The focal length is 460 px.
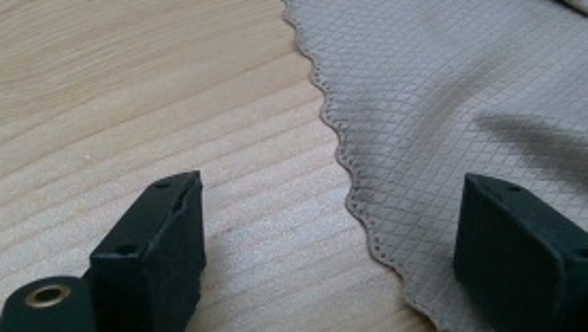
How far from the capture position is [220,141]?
0.412ft

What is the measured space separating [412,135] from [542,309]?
0.07 meters

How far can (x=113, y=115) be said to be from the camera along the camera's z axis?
13.0 centimetres

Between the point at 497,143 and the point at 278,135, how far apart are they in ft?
0.18

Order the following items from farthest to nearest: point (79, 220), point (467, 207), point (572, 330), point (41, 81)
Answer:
1. point (41, 81)
2. point (79, 220)
3. point (467, 207)
4. point (572, 330)

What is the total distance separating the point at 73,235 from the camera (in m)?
0.11

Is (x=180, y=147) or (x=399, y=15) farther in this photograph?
(x=399, y=15)

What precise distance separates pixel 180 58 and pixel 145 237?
8.5 cm

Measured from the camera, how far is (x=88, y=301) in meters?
0.06

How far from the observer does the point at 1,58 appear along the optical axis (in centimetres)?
14.1

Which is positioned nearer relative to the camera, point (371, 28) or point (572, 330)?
point (572, 330)

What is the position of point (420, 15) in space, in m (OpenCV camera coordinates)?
(0.041, -0.049, 0.153)

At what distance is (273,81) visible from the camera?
0.451 feet

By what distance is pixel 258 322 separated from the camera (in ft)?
0.33

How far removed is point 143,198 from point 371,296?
0.06 metres

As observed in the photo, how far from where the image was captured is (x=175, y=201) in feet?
0.27

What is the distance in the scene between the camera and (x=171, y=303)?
0.07 metres

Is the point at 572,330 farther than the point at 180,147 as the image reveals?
No

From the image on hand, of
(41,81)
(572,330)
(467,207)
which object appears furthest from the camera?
(41,81)

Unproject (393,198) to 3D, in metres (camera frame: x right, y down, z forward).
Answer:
(0.025, 0.008, 0.115)

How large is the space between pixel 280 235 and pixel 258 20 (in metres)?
0.08

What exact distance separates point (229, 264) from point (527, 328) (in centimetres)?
6.3

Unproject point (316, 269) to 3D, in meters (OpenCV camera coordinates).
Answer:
(0.005, 0.024, 0.107)
